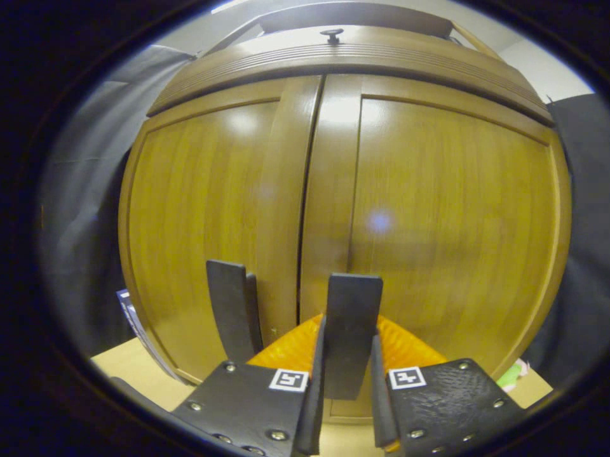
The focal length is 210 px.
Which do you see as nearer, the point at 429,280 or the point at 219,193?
the point at 429,280

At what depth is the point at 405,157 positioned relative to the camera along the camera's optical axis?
122 millimetres

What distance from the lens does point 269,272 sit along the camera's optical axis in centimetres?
13.9

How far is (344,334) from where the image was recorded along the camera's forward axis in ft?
0.33

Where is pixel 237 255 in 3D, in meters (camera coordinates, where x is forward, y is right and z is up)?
(0.151, -0.053, -0.023)

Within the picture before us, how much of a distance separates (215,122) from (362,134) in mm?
136

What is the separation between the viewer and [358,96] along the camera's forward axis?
0.12 metres

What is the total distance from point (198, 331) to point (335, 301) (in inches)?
6.57

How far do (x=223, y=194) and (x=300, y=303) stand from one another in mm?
111

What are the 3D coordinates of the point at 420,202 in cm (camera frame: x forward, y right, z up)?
(12.1, 7.8, 2.1)

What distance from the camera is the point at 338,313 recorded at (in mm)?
103

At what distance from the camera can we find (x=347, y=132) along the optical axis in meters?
0.12

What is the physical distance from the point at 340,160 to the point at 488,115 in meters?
0.16

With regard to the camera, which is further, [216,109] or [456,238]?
[216,109]

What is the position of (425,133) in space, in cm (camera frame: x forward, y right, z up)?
(11.8, 8.6, 8.4)

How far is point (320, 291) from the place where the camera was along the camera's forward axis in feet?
0.43

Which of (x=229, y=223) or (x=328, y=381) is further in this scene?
(x=229, y=223)

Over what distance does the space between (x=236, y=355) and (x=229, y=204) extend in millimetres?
130

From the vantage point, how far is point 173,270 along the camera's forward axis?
0.17 meters

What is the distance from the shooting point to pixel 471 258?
0.368 feet

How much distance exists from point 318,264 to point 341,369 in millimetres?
83
